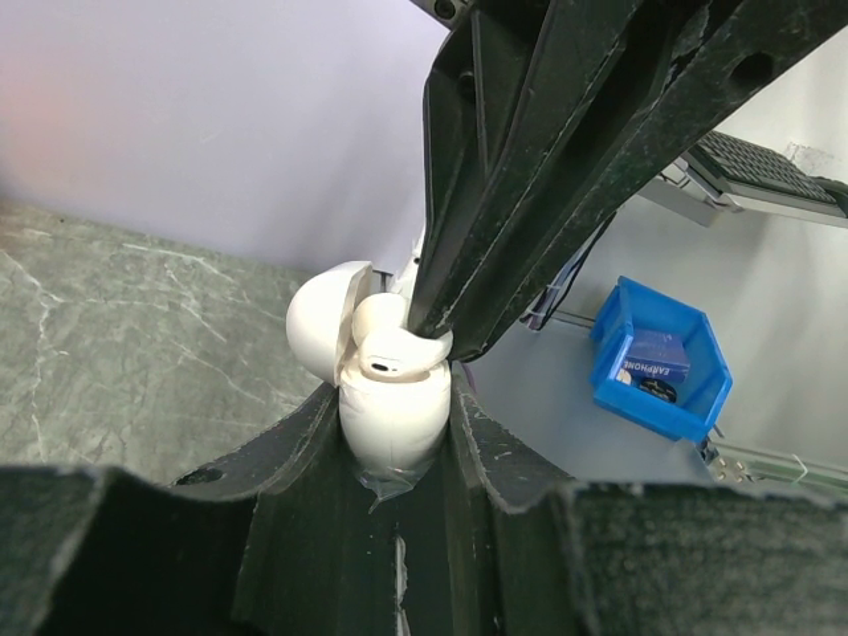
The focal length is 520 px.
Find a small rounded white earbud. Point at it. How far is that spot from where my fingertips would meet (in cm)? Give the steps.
Where the fingertips would meet: at (401, 383), depth ≈ 14.9 cm
Small rounded white earbud: at (392, 354), depth ≈ 10.7 cm
Ahead = object depth − fingertip depth = 10.7 − 14.9 = -4.2 cm
Right of the fingertips ≈ 0.0 cm
Down from the fingertips ≈ -1.1 cm
Total distance = √(ahead² + right² + down²) = √((-4.2)² + 0.0² + (-1.1)²) = 4.3 cm
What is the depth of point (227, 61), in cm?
64.0
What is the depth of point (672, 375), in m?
0.782
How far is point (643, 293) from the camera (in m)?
0.846
